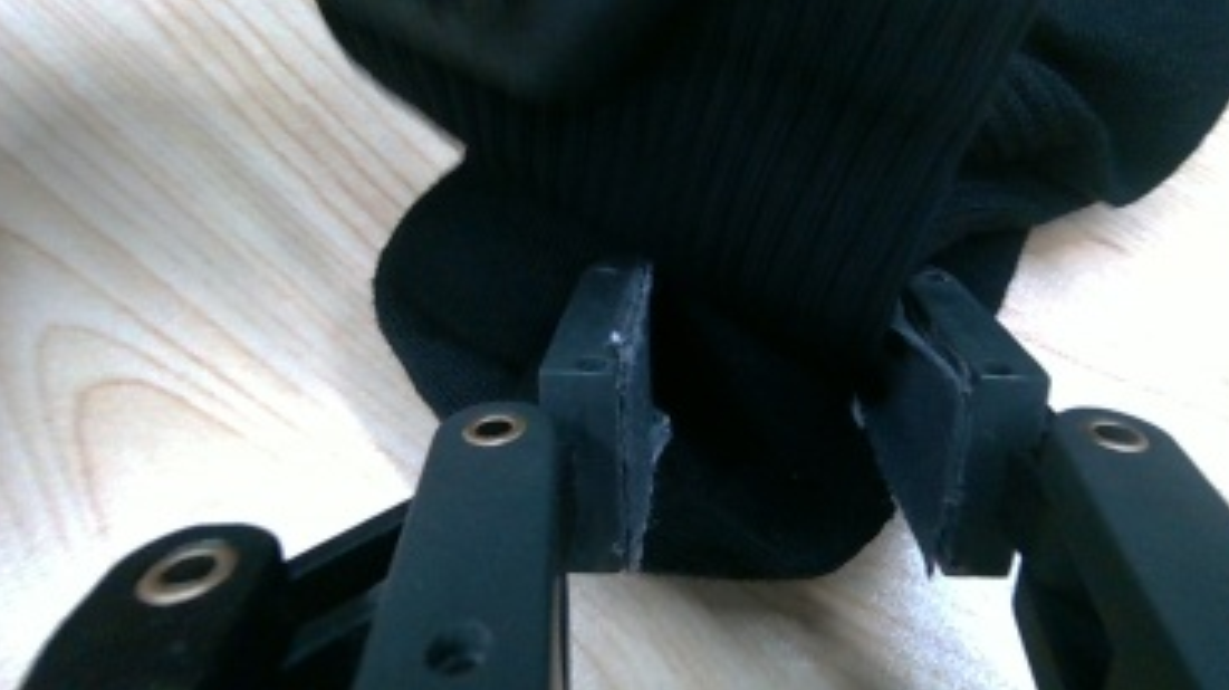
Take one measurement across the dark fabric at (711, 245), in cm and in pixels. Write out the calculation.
Actual span ~ 11.3 cm
Edges: (381, 305), (1175, 162)
Apparent span = sqrt((1175 - 381)**2 + (305 - 162)**2) = 807 px
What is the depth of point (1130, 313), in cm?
11.8
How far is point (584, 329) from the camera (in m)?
0.07
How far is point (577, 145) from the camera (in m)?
0.09
